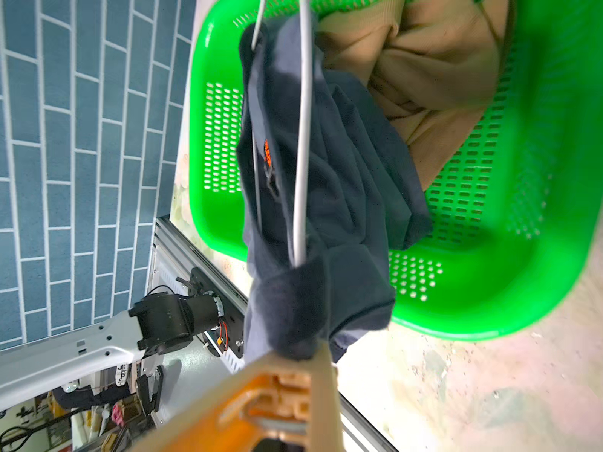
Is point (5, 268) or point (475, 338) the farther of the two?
point (5, 268)

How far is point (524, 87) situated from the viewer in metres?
0.21

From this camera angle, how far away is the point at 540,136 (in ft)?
0.60

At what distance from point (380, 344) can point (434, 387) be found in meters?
0.06

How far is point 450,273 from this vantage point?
0.22 metres

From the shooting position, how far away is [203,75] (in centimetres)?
32.6

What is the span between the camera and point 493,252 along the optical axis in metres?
0.21

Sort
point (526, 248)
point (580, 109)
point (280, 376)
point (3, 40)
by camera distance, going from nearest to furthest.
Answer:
point (280, 376) → point (580, 109) → point (526, 248) → point (3, 40)

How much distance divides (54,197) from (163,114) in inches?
10.36

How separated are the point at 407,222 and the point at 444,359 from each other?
0.444 ft

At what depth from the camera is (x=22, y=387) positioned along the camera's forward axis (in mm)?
261

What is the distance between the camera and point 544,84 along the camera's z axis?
0.19 metres

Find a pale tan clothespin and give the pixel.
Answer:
(277, 403)

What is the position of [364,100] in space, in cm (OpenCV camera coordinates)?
(5.5, -10.2, 22.9)

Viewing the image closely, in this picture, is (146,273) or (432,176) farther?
(146,273)

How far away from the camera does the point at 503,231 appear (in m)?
0.21

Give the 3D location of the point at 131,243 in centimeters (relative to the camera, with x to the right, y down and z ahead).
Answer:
(-42.6, 4.2, 61.5)

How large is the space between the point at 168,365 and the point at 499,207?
2.521ft
